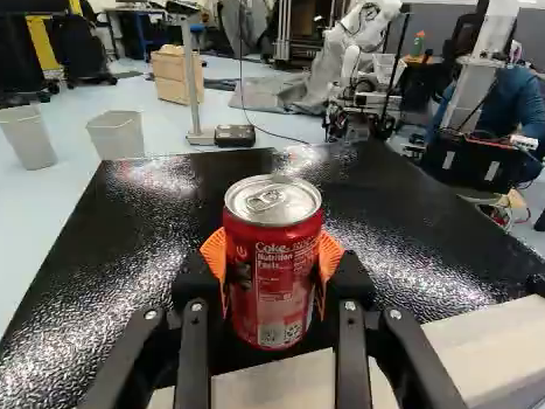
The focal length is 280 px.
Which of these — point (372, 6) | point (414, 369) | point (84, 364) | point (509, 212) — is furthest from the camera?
point (372, 6)

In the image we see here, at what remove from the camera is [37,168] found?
1.949 m

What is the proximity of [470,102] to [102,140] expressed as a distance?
2.069 metres

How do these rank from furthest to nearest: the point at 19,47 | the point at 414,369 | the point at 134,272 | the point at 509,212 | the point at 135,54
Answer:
1. the point at 135,54
2. the point at 19,47
3. the point at 509,212
4. the point at 134,272
5. the point at 414,369

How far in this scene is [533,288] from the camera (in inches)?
9.18

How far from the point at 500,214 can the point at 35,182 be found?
8.757 feet

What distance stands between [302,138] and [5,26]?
10.569 ft

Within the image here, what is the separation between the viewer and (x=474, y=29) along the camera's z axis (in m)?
1.771

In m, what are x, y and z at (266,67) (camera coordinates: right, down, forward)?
(-0.118, -2.738, 5.392)

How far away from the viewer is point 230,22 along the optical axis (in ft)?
21.239

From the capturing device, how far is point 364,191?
0.365m

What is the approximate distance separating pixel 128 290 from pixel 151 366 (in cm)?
14.2

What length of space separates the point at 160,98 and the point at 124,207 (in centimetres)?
362.7

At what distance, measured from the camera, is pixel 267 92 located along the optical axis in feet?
11.048

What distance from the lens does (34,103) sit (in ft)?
10.349

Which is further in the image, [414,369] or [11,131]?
[11,131]

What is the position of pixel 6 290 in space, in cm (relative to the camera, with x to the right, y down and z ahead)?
(-109.0, 35.1, 113.7)

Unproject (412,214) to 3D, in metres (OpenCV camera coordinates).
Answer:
(0.165, 0.011, 0.324)

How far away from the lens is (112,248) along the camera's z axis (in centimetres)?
27.6

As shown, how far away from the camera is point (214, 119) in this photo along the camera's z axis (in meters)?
2.909

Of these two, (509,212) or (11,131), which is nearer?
(509,212)

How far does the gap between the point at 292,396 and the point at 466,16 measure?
261.6 centimetres

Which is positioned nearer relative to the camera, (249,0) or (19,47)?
(19,47)
